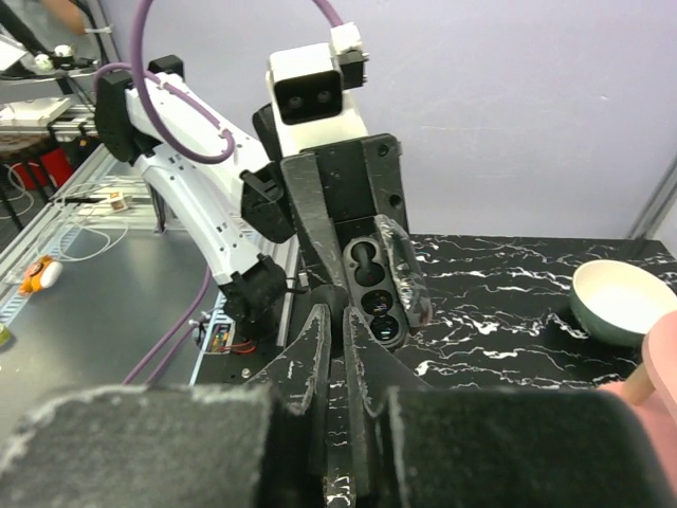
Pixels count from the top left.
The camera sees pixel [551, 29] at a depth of 63.6 centimetres.
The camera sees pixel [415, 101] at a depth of 72.3 centimetres.
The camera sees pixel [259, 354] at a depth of 64.7 centimetres.
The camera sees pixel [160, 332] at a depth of 67.7 centimetres.
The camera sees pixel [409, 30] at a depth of 64.9 centimetres.
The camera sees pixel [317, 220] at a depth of 25.2 centimetres.
